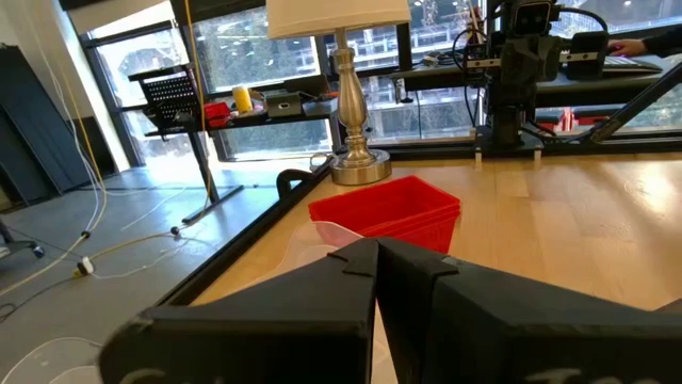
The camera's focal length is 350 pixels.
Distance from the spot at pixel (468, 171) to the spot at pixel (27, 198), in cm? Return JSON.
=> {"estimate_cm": 485.1}
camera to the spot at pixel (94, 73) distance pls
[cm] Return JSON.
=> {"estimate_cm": 423.5}
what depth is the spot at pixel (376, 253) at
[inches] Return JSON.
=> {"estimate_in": 3.5}
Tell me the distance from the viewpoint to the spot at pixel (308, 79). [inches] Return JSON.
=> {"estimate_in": 94.2}
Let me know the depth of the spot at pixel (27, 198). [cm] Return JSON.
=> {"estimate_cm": 376.8}
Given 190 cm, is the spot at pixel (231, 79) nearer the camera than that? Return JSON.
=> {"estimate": false}
